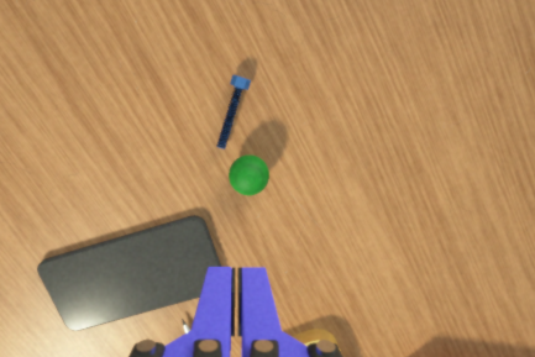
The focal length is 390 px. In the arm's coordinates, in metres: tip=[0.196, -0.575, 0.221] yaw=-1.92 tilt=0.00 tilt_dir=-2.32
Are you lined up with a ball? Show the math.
Ball: at (248, 174)
Spot straight below the gripper: (236, 180)
Gap right in the image ≈ 0.009 m
Gap up in the image ≈ 0.005 m
Image right, in the arm's axes = (cos(yaw), sin(yaw)) = (cos(-1.92), sin(-1.92)) = (-0.342, -0.940)
Image up, in the arm's axes = (-sin(yaw), cos(yaw)) = (0.940, -0.342)
Move = gap right * image right + gap up * image up = 0.009 * (-0.342, -0.940) + 0.005 * (0.940, -0.342) = (0.002, -0.010) m
Target = tip + move = (0.196, -0.575) + (0.002, -0.010) = (0.198, -0.585) m
Length of the move = sqrt(0.002^2 + (-0.010)^2) = 0.010 m
Lined up (within 0.02 m)? 0.010 < 0.02, so yes
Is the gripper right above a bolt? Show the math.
Bolt: at (232, 109)
Spot straight below the gripper: (236, 180)
Gap right in the image ≈ -0.003 m
Gap up in the image ≈ 0.050 m
Image right, in the arm's axes = (cos(yaw), sin(yaw)) = (cos(-1.92), sin(-1.92)) = (-0.342, -0.940)
Image up, in the arm's axes = (-sin(yaw), cos(yaw)) = (0.940, -0.342)
Move = gap right * image right + gap up * image up = -0.003 * (-0.342, -0.940) + 0.050 * (0.940, -0.342) = (0.048, -0.014) m
Target = tip + move = (0.196, -0.575) + (0.048, -0.014) = (0.244, -0.589) m
Length of the move = sqrt(0.048^2 + (-0.014)^2) = 0.050 m
Lined up (within 0.02 m)? 0.050 >= 0.02, so no
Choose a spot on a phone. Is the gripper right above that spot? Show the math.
Phone: at (130, 273)
Spot straight below the gripper: (236, 180)
Gap right in the image ≈ -0.091 m
Gap up in the image ≈ -0.089 m
Image right, in the arm's axes = (cos(yaw), sin(yaw)) = (cos(-1.92), sin(-1.92)) = (-0.342, -0.940)
Image up, in the arm's axes = (-sin(yaw), cos(yaw)) = (0.940, -0.342)
Move = gap right * image right + gap up * image up = -0.091 * (-0.342, -0.940) + (-0.089) * (0.940, -0.342) = (-0.053, 0.116) m
Target = tip + move = (0.196, -0.575) + (-0.053, 0.116) = (0.143, -0.459) m
Length of the move = sqrt((-0.053)^2 + 0.116^2) = 0.128 m
Lined up (within 0.02 m)? 0.128 >= 0.02, so no
